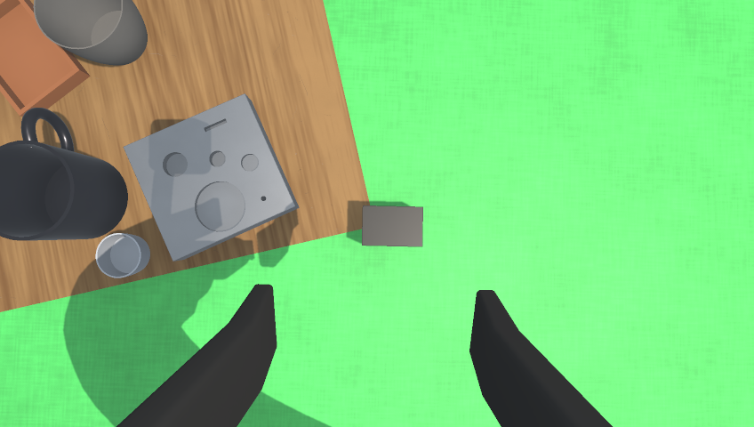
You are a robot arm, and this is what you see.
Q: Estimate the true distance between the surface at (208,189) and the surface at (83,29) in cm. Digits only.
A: 20
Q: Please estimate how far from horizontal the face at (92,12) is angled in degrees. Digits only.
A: 73
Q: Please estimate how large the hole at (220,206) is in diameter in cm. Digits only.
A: 5
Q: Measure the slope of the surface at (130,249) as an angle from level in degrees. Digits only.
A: 0
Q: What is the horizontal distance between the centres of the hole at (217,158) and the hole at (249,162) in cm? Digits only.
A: 3
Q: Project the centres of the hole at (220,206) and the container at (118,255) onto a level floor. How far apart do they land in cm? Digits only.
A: 11
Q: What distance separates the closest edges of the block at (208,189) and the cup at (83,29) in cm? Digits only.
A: 8
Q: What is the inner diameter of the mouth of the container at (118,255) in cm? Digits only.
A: 4
